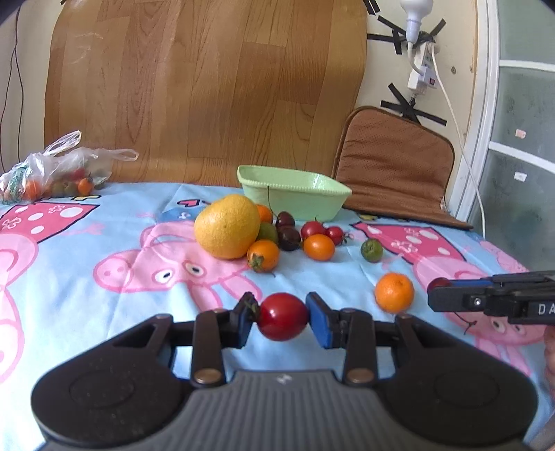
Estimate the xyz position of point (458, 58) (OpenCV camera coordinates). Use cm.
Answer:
(52.2, -53.9, 49.5)

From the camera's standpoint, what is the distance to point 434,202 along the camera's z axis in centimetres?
65.6

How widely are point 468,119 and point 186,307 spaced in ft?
2.87

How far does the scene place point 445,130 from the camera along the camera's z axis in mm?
594

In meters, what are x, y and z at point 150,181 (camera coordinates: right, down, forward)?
(-0.283, -0.121, 0.486)

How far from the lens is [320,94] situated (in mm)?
492

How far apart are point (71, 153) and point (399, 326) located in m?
0.53

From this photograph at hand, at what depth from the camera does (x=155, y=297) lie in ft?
0.60

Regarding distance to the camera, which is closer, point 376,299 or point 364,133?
point 376,299

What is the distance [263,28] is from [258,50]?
5.7cm

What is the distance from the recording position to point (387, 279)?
0.22 meters

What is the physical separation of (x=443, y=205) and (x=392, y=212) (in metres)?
0.31

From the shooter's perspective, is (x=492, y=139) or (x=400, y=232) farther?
(x=492, y=139)

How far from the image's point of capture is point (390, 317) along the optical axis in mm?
210

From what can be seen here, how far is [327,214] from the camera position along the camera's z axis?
391mm

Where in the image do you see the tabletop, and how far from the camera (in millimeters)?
(104, 312), 155 millimeters

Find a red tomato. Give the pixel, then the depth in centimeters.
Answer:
(282, 315), 13.1 centimeters

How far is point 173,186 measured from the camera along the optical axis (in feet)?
1.49

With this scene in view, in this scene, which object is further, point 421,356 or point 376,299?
point 376,299
